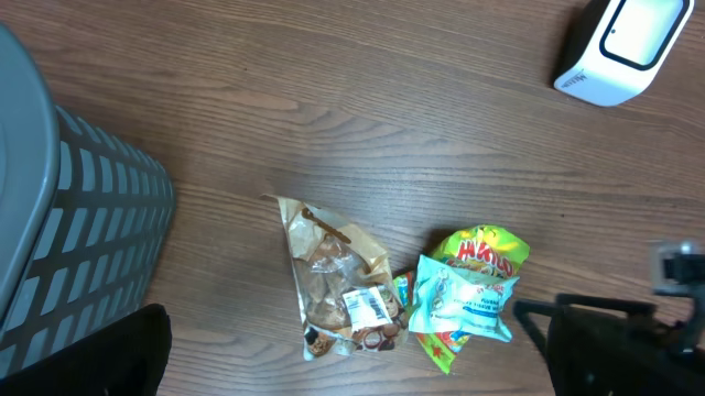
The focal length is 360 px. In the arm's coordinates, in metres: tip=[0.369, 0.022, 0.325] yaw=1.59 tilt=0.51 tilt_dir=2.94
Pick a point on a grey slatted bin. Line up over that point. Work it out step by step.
Grey slatted bin: at (86, 190)
Spot straight below the gripper: (320, 239)
Error right in the picture ≈ -0.143 m
Error up in the picture ≈ 0.042 m
Picture right, in the arm's axes = (cos(yaw), sin(yaw)) = (cos(1.59), sin(1.59)) = (-0.019, 1.000)
Picture up, in the arm's axes = (-sin(yaw), cos(yaw)) = (-1.000, -0.019)
Move = error right × picture right + error up × picture up = -0.143 × (-0.019, 1.000) + 0.042 × (-1.000, -0.019) = (-0.039, -0.144) m
Target = tip + move = (0.369, 0.022) + (-0.039, -0.144) = (0.330, -0.122) m
Distance to move = √((-0.039)² + (-0.144)²) = 0.149 m
Lined up to begin with (within 0.02 m)? 0.149 ≥ 0.02, so no
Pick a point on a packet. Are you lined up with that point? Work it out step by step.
Packet: at (350, 307)
Spot straight below the gripper: (320, 239)
Error right in the picture ≈ 0.035 m
Error up in the picture ≈ -0.074 m
Picture right, in the arm's axes = (cos(yaw), sin(yaw)) = (cos(1.59), sin(1.59)) = (-0.019, 1.000)
Picture up, in the arm's axes = (-sin(yaw), cos(yaw)) = (-1.000, -0.019)
Move = error right × picture right + error up × picture up = 0.035 × (-0.019, 1.000) + (-0.074) × (-1.000, -0.019) = (0.073, 0.036) m
Target = tip + move = (0.369, 0.022) + (0.073, 0.036) = (0.442, 0.058) m
Distance to move = √(0.073² + 0.036²) = 0.081 m
Lined up (within 0.02 m)? 0.081 ≥ 0.02, so no
